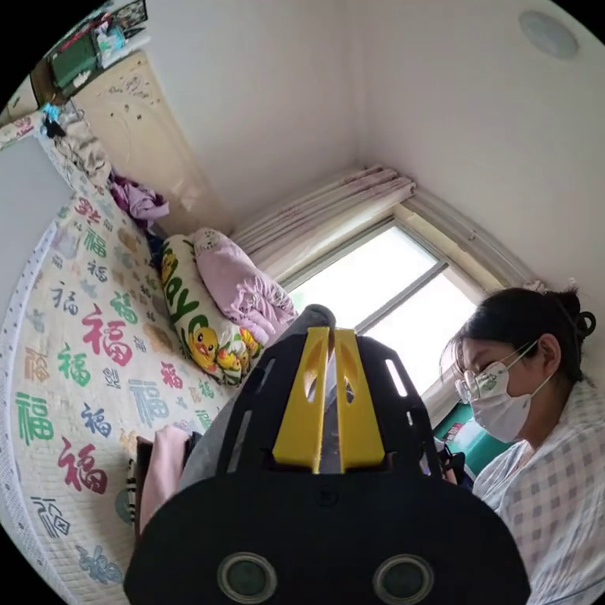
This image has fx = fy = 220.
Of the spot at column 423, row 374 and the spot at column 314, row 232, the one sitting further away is the spot at column 314, row 232.
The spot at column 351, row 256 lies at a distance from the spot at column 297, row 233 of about 0.61 m.
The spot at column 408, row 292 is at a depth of 1.81 m.
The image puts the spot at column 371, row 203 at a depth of 1.97 m.
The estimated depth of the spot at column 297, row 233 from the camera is 1.93 m.
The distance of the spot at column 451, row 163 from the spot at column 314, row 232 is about 1.49 m.
